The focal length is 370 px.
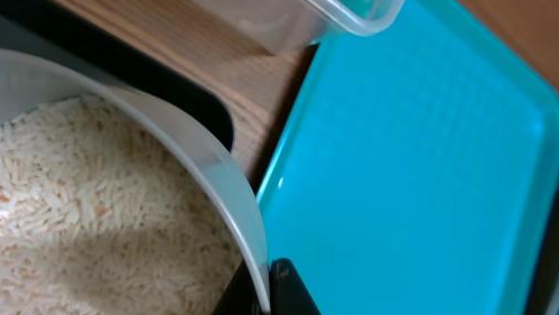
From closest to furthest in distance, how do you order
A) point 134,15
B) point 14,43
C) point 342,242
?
point 14,43
point 134,15
point 342,242

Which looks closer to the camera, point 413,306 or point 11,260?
point 11,260

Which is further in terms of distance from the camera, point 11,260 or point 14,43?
point 14,43

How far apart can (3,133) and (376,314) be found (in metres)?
0.282

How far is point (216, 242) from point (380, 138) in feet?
0.692

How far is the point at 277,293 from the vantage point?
0.073 meters

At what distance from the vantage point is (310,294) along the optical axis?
27.1 centimetres

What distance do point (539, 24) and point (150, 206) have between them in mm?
461

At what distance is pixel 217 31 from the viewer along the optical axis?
0.779 feet

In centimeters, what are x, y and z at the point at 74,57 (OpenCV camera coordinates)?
(-11.4, -5.6, 19.6)

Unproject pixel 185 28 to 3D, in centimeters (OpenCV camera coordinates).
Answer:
(-6.0, -8.3, 22.8)

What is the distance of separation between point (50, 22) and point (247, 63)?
117 millimetres

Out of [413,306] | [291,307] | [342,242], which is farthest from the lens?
[413,306]

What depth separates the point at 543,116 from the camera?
39.2 cm

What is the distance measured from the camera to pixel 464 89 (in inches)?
13.43

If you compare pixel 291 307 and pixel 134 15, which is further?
pixel 134 15

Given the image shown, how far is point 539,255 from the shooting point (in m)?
0.379

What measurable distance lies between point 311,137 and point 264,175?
0.166ft

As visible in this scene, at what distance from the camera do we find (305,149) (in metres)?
0.266

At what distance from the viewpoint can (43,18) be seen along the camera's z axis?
18.1 centimetres

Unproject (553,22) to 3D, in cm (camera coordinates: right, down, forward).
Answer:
(31.0, -15.2, 41.3)

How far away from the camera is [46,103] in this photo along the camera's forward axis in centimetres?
11.0

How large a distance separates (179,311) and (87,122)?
7.0 cm
